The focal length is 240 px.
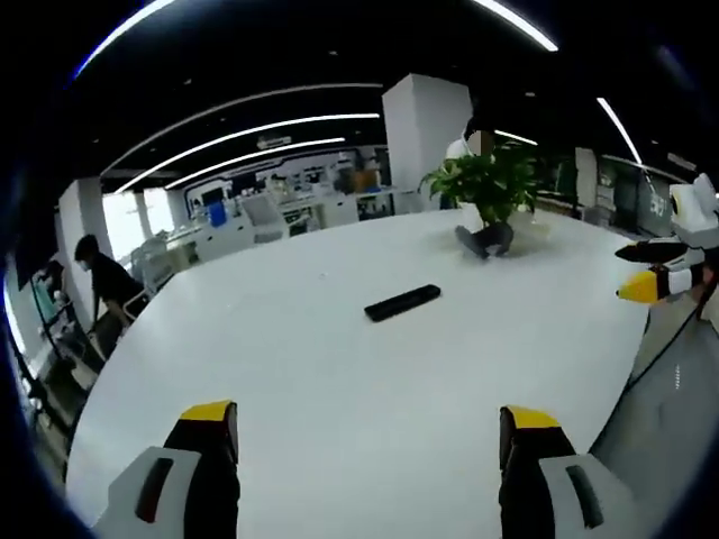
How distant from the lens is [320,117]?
3.643 metres

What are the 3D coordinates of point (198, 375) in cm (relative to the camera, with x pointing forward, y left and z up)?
(30.0, 29.0, -14.9)

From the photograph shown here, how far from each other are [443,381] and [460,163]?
63.5cm

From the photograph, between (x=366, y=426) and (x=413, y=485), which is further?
(x=366, y=426)

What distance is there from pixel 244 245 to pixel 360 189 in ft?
5.435

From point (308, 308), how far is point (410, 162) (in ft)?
9.376

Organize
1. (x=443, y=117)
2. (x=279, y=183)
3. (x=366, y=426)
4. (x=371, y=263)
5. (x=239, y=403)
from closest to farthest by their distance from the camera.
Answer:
(x=366, y=426)
(x=239, y=403)
(x=371, y=263)
(x=443, y=117)
(x=279, y=183)

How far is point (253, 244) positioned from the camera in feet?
7.045

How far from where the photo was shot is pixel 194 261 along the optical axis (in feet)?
6.828

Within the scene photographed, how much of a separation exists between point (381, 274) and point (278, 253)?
1.611ft

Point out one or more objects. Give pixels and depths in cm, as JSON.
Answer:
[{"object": "remote", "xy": [403, 302], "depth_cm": 42.8}]

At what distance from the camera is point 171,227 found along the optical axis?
3.492m

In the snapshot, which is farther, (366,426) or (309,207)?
(309,207)

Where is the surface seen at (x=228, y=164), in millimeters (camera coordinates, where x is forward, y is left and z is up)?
(3953, 3087, 2647)

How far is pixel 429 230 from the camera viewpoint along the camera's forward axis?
873 mm

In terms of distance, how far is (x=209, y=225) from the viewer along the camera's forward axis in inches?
93.31

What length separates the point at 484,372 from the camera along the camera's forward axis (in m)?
0.266

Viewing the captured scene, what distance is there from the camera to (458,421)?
0.694ft
